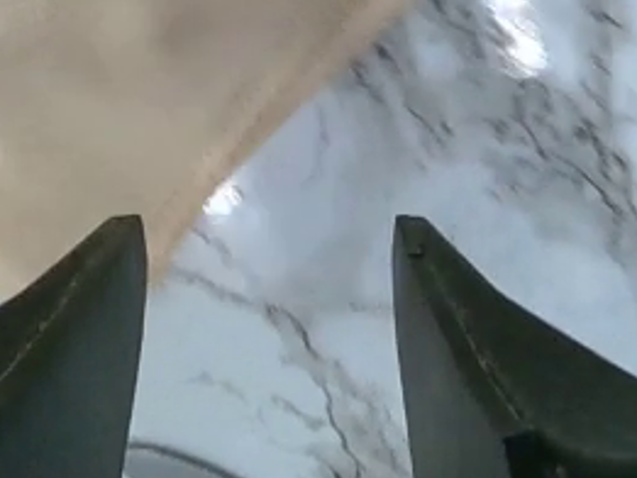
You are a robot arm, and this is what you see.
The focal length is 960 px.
Range to point column 601, row 230?
(A) 39.2 cm
(B) 20.7 cm
=> B
Range to point column 379, row 252?
(A) 10.5 cm
(B) 20.9 cm
=> B
Range to point column 76, row 42?
(A) 27.5 cm
(B) 17.7 cm
=> B
Range to point column 316, row 89?
(A) 18.5 cm
(B) 27.5 cm
=> A
